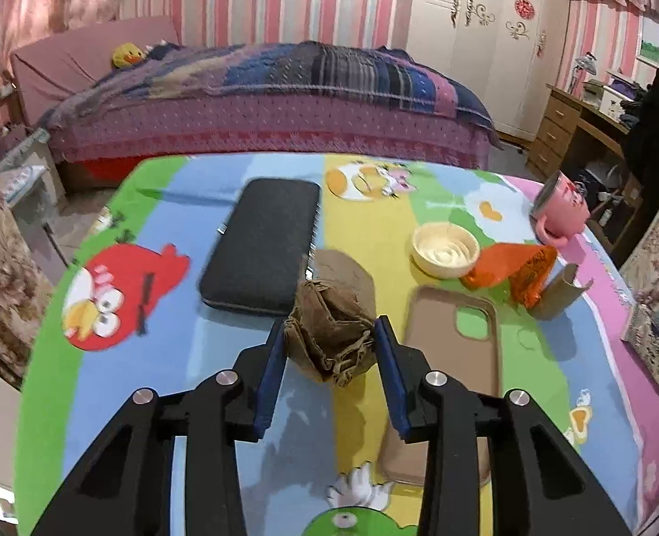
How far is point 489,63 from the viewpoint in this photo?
165.4 cm

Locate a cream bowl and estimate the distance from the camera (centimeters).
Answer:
(444,250), 24.1 centimeters

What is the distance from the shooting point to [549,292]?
0.189 metres

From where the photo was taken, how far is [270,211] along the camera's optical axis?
0.251 meters

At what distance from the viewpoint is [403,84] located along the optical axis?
821 millimetres

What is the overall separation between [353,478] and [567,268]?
23.0cm

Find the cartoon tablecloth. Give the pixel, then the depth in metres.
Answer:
(137, 377), 0.152 metres

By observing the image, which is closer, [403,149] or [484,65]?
[403,149]

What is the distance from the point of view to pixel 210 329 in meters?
0.186

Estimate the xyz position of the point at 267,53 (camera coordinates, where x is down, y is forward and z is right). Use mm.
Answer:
(-1071, 1110, -316)

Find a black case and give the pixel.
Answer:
[261,248]

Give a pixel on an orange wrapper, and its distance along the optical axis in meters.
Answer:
[510,268], 0.202 meters

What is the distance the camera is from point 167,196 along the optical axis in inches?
11.09

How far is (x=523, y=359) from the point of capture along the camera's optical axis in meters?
0.181

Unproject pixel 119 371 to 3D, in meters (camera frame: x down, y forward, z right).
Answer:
(0.075, 0.151, -0.147)

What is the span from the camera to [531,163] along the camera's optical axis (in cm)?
174.0

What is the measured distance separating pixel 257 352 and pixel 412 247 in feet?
0.662

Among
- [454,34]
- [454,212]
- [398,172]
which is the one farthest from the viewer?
[454,34]

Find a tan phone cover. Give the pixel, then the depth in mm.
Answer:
(460, 358), 182 mm

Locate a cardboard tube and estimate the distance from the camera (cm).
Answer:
(561, 296), 18.1 cm

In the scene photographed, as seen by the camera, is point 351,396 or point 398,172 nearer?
point 351,396

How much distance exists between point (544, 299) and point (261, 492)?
0.836 ft

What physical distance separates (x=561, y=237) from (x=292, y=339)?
366 mm
